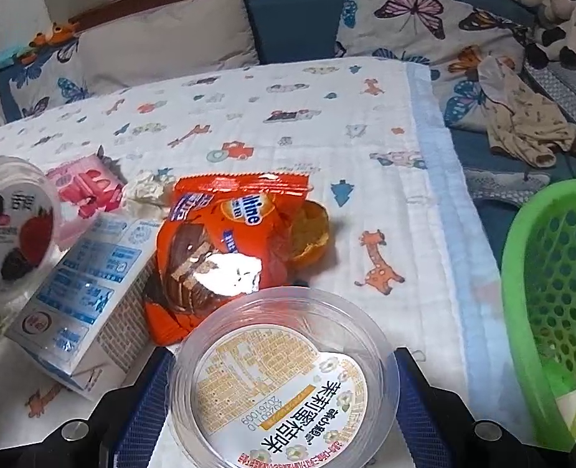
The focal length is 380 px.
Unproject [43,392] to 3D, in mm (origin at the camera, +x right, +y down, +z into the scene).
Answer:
(-148, 94, 183)

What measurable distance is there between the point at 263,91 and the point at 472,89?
737 millimetres

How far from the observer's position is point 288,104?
421mm

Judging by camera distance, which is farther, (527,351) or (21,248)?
(21,248)

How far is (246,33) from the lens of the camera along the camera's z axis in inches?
43.49

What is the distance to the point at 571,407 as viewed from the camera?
275 millimetres

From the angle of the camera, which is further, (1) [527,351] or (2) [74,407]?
(2) [74,407]

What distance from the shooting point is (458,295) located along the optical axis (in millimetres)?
201

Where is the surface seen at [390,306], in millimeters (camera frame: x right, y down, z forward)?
(57, 40, 205)

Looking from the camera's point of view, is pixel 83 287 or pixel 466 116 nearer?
pixel 83 287

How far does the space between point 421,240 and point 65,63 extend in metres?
1.431

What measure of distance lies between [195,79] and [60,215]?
0.405 meters

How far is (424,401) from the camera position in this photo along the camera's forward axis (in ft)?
0.284

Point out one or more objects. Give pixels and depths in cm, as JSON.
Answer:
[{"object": "milk carton", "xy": [90, 289], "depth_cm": 18.6}]

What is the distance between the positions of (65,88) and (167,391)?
1.462m

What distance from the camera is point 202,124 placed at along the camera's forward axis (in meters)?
0.411

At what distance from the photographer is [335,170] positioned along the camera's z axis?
0.309m

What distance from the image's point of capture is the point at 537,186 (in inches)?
27.42
